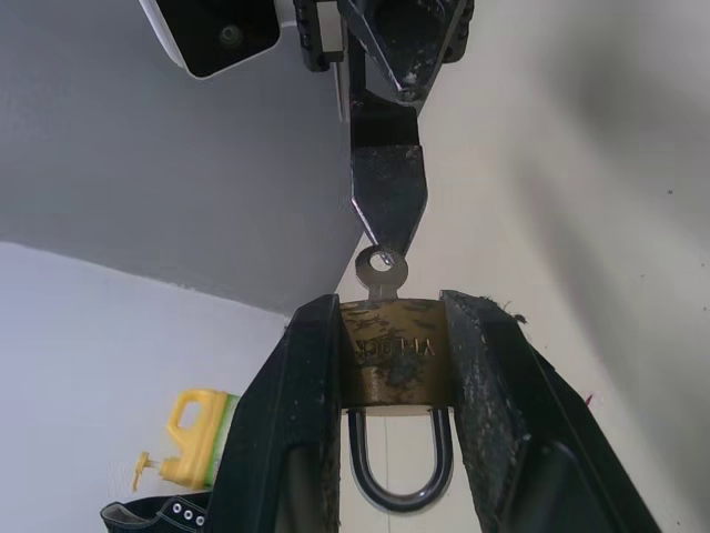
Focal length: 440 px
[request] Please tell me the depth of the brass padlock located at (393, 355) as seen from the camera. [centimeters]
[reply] Roughly 8.8 centimeters.
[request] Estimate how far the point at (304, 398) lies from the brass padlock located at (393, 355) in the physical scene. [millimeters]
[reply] Roughly 29 millimeters.
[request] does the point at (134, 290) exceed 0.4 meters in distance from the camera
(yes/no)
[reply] Yes.
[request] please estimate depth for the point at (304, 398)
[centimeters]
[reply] Roughly 6.2 centimeters.
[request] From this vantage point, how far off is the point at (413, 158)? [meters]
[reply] Roughly 0.128 meters.
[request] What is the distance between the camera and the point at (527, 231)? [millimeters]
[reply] Roughly 263 millimeters.
